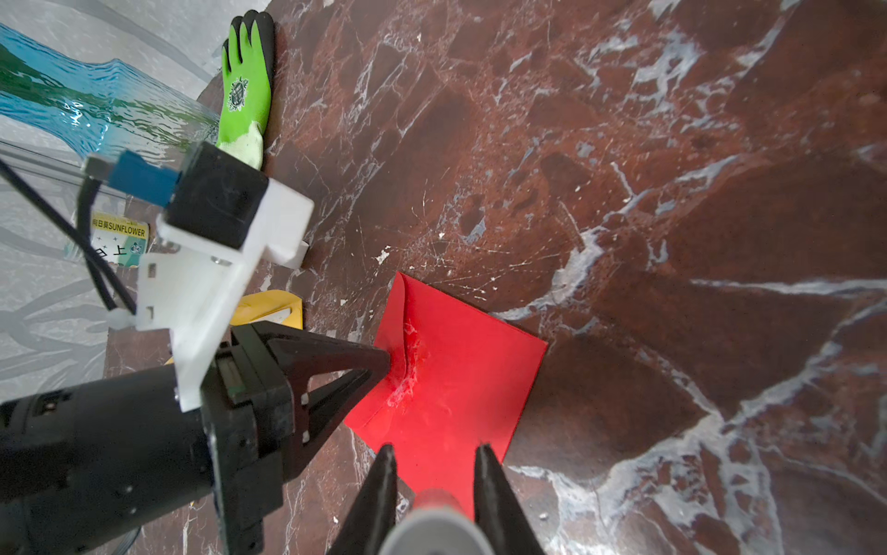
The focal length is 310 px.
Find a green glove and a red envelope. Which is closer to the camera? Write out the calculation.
Green glove: at (247, 49), depth ≈ 38.7 cm
Red envelope: at (448, 401), depth ≈ 18.6 cm
Comparison: 18.6 < 38.7
Closer: red envelope
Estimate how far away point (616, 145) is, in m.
0.16
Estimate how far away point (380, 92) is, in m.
0.27
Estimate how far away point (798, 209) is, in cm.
12.0
